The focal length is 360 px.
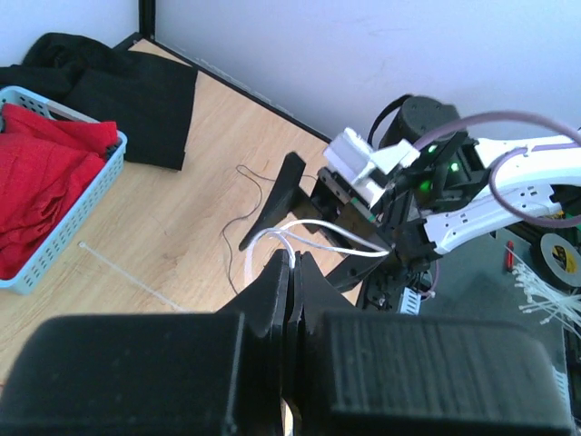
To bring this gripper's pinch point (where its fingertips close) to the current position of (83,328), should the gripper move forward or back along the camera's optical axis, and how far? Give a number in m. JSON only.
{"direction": "back", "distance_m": 0.116}

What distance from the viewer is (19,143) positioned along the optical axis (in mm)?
557

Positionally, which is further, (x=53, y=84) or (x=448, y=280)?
(x=448, y=280)

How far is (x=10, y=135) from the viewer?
0.564 m

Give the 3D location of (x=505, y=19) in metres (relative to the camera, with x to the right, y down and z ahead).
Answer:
(0.374, -0.348, 0.615)

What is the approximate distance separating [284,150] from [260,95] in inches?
8.46

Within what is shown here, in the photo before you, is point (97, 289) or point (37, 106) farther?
point (37, 106)

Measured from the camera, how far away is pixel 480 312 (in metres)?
0.778

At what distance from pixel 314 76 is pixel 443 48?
28.5cm

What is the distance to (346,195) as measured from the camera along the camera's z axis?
344mm

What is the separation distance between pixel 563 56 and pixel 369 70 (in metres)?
0.347

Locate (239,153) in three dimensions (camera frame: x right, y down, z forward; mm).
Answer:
(-112, -140, 771)

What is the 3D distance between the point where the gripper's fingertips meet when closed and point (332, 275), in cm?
21.4

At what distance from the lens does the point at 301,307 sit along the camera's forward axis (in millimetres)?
85

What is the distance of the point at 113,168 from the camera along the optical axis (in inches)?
24.09

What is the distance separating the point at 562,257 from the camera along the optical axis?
93.1 centimetres

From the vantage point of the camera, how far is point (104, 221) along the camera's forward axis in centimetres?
60.7

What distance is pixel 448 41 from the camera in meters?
0.674

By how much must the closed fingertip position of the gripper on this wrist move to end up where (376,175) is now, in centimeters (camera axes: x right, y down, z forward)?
(7.6, -5.3, 14.1)

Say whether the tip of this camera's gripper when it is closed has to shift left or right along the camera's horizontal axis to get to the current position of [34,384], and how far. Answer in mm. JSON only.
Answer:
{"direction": "left", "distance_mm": 16}

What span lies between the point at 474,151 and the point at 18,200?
2.108 ft

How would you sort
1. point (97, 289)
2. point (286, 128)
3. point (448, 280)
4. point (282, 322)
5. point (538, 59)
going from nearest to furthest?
point (282, 322)
point (97, 289)
point (538, 59)
point (448, 280)
point (286, 128)

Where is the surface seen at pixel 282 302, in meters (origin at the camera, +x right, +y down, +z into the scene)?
(-0.002, 0.021, 0.089)

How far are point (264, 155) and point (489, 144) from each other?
476 millimetres

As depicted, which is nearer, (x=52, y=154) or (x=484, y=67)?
(x=52, y=154)

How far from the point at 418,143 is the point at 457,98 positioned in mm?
532

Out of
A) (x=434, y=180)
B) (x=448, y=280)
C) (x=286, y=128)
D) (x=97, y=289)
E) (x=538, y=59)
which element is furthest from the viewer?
(x=286, y=128)
